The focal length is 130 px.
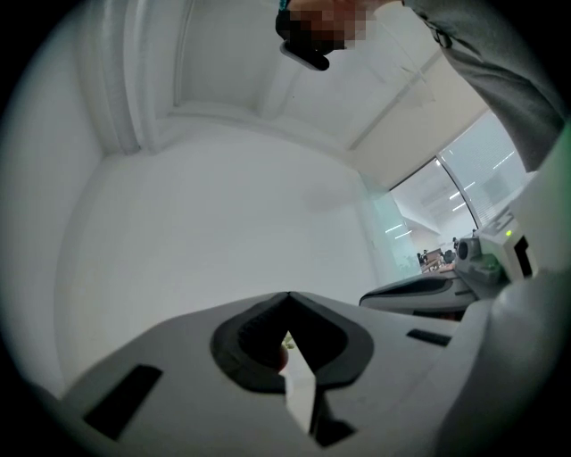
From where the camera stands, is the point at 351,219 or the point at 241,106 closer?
the point at 351,219

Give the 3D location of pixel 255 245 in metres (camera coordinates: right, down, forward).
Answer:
(-0.156, 0.098, 0.682)

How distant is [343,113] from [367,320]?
2126 millimetres

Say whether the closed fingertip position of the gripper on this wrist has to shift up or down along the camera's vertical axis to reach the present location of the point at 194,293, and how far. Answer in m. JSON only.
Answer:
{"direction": "down", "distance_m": 0.230}

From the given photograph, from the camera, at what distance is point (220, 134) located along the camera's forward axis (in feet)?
3.19

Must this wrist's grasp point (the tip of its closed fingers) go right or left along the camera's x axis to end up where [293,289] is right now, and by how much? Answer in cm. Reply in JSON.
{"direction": "right", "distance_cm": 3.5}

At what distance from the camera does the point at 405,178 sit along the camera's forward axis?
4.606 ft

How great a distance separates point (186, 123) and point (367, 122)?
217.2 cm

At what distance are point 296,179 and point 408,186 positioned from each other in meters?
1.97

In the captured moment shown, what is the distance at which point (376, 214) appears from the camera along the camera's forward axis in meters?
1.32

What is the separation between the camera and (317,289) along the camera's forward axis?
0.70 meters

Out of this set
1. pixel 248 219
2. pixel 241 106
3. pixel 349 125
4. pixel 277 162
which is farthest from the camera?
pixel 349 125

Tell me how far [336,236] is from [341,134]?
63.87 inches

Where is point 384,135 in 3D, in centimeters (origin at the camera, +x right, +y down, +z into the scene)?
(138.8, -128.7, 140.9)

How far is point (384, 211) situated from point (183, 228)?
196.5 centimetres

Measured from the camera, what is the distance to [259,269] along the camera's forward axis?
0.64m

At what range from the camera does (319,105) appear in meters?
1.29

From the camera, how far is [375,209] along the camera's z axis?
136.4cm

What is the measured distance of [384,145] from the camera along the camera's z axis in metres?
1.46

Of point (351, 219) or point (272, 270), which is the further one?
point (351, 219)

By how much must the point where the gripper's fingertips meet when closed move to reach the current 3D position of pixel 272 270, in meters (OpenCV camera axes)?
(-0.074, 0.164, 0.550)

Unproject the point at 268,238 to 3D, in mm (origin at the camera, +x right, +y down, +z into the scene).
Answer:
(-96, 64, 726)

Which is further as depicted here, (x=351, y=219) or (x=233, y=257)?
(x=351, y=219)

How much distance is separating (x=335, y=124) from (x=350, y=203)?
3.958ft

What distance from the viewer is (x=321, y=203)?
1.03 m

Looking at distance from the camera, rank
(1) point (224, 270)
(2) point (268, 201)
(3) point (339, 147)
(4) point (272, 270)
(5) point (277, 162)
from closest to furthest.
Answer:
(1) point (224, 270)
(4) point (272, 270)
(2) point (268, 201)
(5) point (277, 162)
(3) point (339, 147)

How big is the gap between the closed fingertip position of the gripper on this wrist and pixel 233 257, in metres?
0.57
